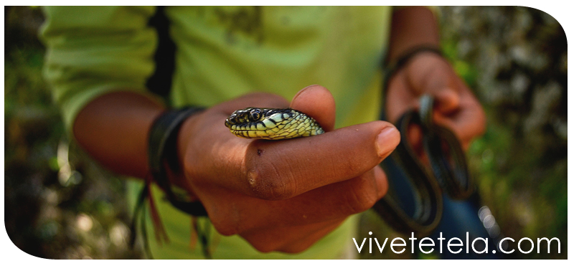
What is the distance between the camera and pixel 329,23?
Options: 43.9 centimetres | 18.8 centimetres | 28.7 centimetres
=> 28.7 centimetres
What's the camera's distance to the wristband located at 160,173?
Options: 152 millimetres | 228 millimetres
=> 228 millimetres
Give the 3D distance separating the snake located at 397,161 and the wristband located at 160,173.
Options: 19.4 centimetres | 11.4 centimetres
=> 11.4 centimetres
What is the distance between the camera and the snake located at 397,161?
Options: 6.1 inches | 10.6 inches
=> 10.6 inches
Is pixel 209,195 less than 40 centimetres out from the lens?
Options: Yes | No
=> Yes
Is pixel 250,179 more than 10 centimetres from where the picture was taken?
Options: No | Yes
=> Yes
